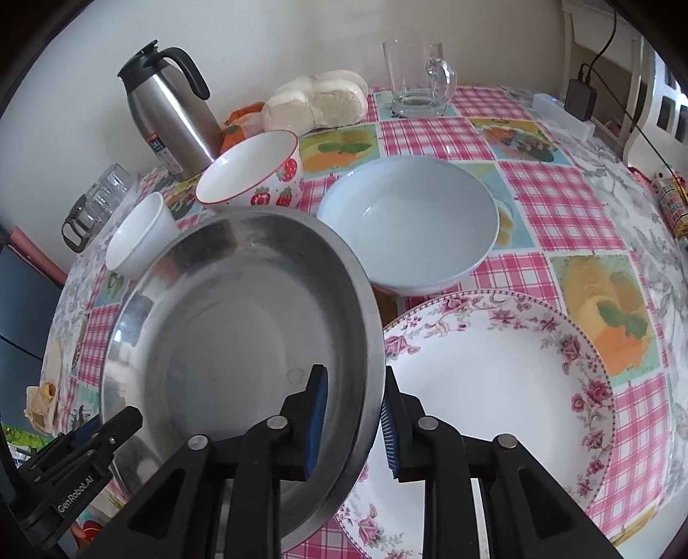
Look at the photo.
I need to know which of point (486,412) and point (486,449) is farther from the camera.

point (486,412)

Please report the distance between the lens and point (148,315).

7.2 inches

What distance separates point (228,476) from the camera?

2.5 inches

